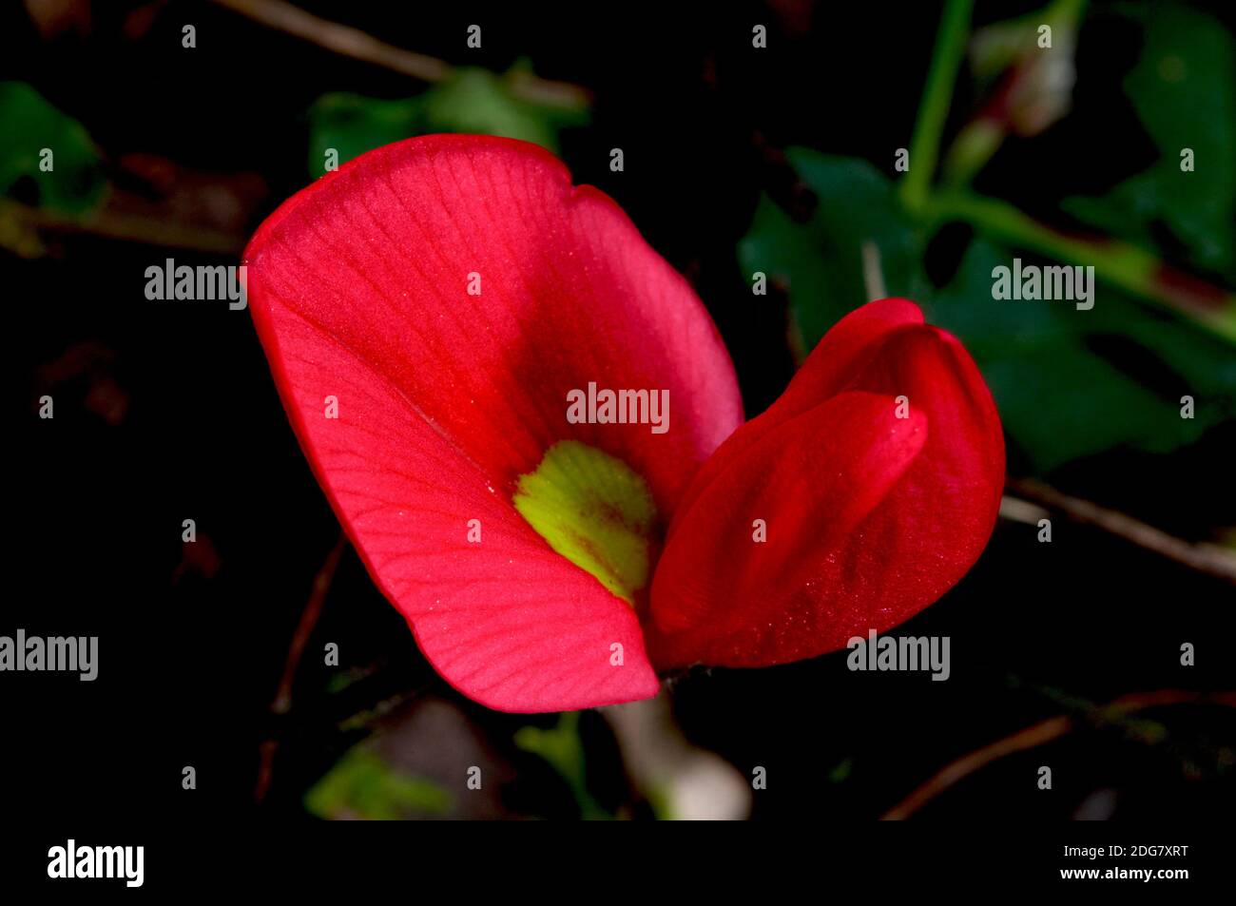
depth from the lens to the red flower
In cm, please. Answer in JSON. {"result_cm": 5.3}
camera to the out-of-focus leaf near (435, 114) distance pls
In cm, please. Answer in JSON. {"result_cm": 7.0}
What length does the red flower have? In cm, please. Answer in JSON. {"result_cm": 2.4}
